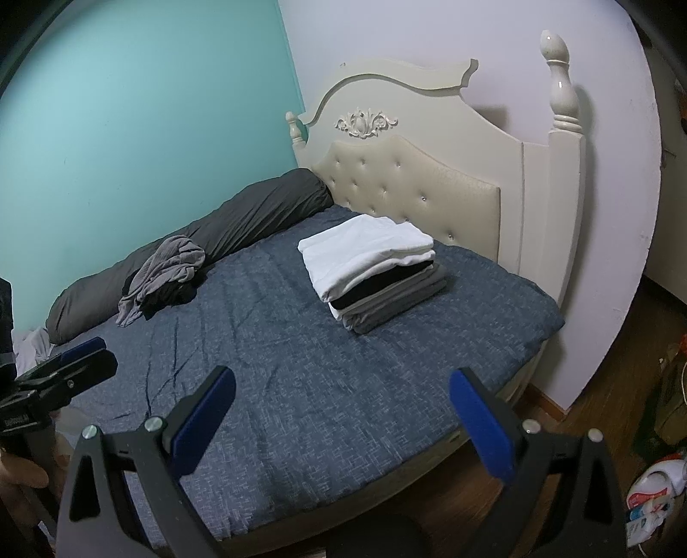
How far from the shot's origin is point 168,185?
3.745 ft

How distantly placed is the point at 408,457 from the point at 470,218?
22.34 inches

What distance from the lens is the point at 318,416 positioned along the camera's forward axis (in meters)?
0.425

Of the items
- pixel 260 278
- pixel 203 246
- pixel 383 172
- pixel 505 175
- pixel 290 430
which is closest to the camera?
pixel 290 430

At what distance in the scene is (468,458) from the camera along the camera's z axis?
664mm

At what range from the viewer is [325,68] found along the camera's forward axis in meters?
0.914

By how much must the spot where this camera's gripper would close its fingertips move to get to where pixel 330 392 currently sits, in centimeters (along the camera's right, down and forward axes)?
(-2.1, 14.7, 33.6)

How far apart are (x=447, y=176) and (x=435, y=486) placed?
2.987 ft

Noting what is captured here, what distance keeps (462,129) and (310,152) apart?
0.955 m

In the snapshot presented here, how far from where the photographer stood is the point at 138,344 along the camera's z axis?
2.421 feet

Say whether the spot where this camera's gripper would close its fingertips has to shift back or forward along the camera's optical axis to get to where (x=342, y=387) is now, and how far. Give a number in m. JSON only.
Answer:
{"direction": "forward", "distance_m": 0.338}

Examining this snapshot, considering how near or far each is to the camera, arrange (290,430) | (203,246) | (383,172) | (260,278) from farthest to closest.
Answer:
(203,246) → (260,278) → (383,172) → (290,430)

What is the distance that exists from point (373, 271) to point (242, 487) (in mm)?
454

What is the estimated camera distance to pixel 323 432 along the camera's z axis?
0.395m

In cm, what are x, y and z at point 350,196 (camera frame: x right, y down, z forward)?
(3.8, -42.4, 110.5)

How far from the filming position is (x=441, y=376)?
42.0cm

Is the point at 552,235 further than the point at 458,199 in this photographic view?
No

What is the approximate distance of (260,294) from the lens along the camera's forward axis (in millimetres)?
834

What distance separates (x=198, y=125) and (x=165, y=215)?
54.3cm

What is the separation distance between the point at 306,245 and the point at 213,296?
0.437 m

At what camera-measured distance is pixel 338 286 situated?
48.4 centimetres

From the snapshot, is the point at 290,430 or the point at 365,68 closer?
the point at 290,430

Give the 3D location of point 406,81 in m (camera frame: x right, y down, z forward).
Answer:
(0.174, -0.563, 0.519)

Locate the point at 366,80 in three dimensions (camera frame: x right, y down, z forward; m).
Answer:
(0.078, -0.681, 0.639)

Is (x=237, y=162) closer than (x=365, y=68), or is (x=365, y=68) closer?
(x=365, y=68)

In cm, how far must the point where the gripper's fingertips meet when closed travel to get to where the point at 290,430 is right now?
36.0

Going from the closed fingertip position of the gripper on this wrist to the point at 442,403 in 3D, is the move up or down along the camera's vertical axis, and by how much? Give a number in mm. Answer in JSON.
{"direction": "down", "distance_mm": 144}
